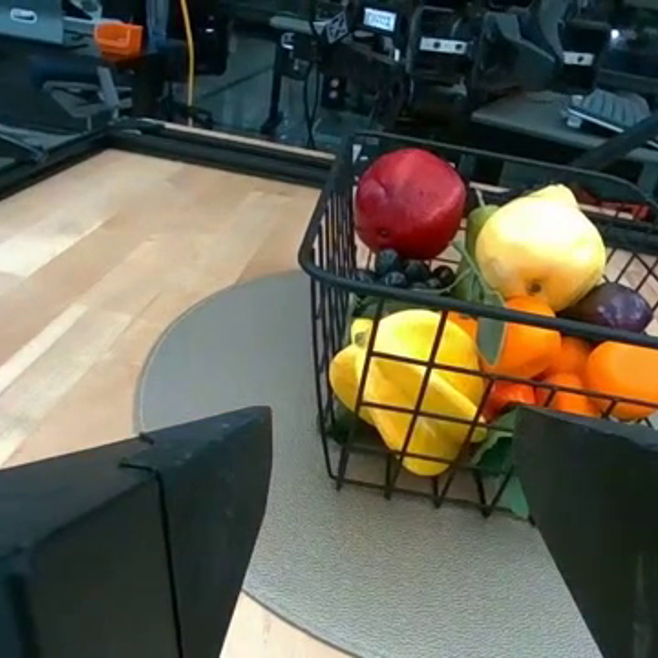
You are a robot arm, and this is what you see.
Needed: the hand-frame displacement taking the fingertips to the red apple.
A. right 40 mm / up 7 mm / forward 352 mm
B. left 40 mm / up 7 mm / forward 352 mm

A

How much farther forward along the gripper's pointing direction is the yellow fruit at <541, 245> than the fingertips?
A. 252 mm
B. 359 mm

A

Side offset from my fingertips to the yellow fruit at <541, 245>?
A. left 107 mm
B. right 107 mm

B

